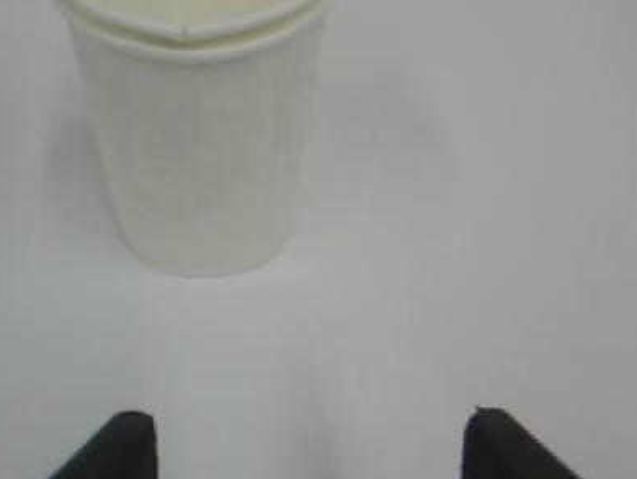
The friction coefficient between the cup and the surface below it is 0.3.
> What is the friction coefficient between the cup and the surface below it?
The friction coefficient is 0.3.
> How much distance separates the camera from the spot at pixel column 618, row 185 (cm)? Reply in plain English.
Depth: 27.3 cm.
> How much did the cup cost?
I can't tell the cup's price from the photo.
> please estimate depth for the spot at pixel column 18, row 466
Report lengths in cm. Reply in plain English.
About 18.3 cm from the camera.
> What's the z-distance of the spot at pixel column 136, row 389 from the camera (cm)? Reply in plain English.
About 20.1 cm from the camera.
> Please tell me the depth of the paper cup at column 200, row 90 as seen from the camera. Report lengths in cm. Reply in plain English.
Looks like 17.5 cm.
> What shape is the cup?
The cup is round and narrows toward its base.
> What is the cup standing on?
On a plain, pale surface
